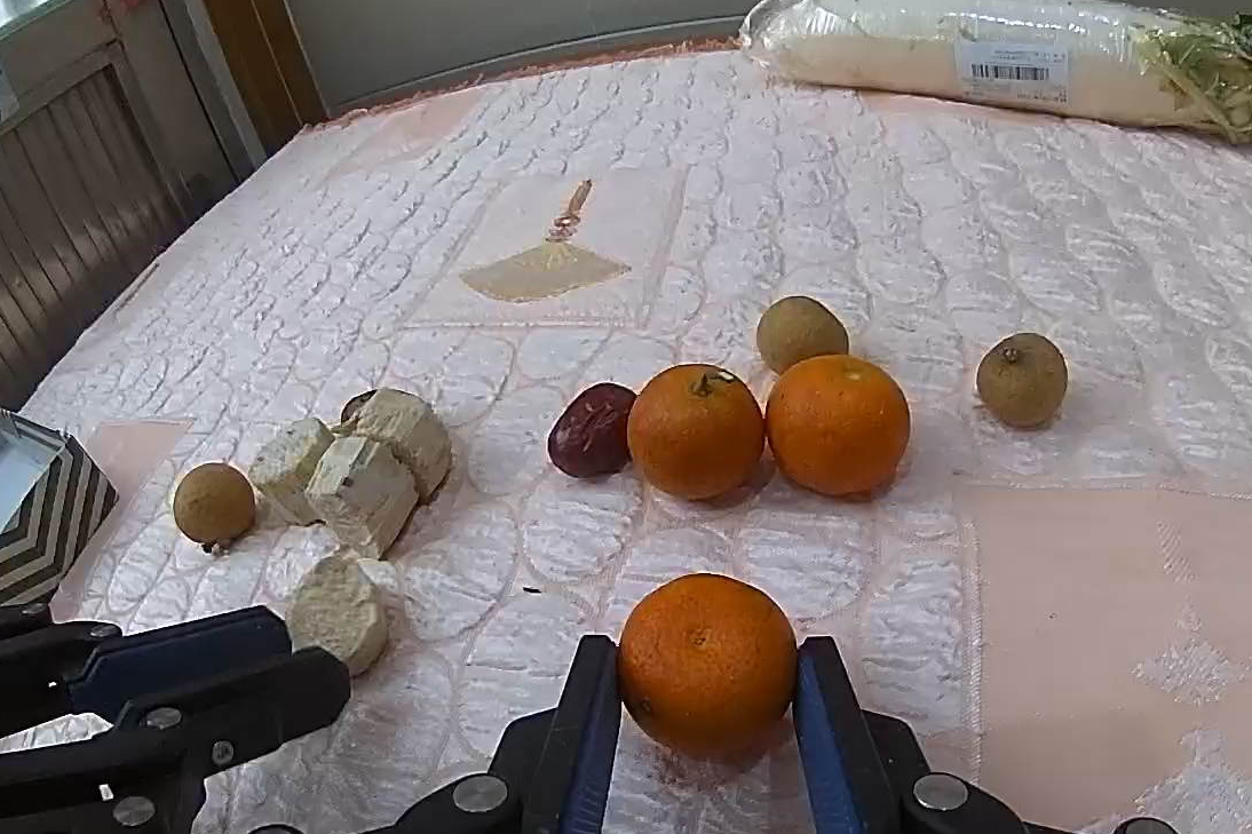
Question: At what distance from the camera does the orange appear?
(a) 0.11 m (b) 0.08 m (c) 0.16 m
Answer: a

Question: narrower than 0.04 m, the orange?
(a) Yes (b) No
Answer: a

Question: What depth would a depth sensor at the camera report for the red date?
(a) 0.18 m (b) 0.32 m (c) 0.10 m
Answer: a

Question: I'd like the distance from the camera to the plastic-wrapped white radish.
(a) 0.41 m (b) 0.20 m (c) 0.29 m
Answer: c

